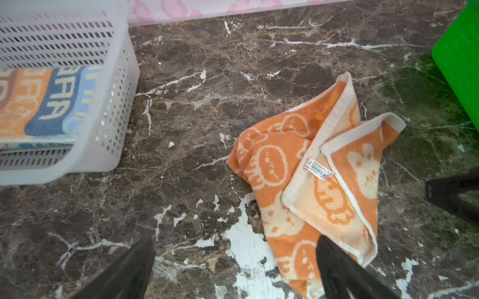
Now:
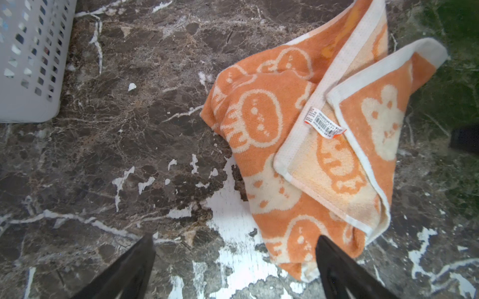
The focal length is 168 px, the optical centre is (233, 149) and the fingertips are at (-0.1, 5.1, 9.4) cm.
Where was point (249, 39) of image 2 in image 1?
[256, 109]
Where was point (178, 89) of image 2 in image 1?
[204, 145]
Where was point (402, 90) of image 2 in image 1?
[377, 146]
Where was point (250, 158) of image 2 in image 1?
[265, 194]
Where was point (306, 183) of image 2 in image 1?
[308, 214]
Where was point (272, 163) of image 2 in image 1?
[281, 198]
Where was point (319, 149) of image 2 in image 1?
[316, 189]
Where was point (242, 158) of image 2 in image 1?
[259, 194]
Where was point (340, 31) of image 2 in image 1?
[328, 101]
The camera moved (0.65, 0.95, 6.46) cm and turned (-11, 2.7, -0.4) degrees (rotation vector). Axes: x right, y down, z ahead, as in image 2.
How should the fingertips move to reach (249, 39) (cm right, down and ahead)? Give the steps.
In image 1: (256, 109)
Lens distortion: small, but non-square pixels can throw off triangulation
Depth ≈ 21.1 cm
Right of the camera ≈ 2.1 cm
Down from the camera ≈ -12.9 cm
Offset = (right, down, depth) − fingertips = (2.1, -12.9, 21.1) − (-0.1, 5.1, 9.4) = (2.2, -18.0, 11.7) cm
Would the fingertips close on that exact spot? no
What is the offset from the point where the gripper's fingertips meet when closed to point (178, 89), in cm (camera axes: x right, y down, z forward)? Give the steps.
In image 1: (204, 145)
Lens distortion: small, but non-square pixels can throw off triangulation
Depth ≈ 20.1 cm
Right of the camera ≈ -6.6 cm
Down from the camera ≈ -6.7 cm
Offset = (right, down, depth) − fingertips = (-6.6, -6.7, 20.1) − (-0.1, 5.1, 9.4) = (-6.5, -11.8, 10.7) cm
Would the fingertips close on that exact spot? no
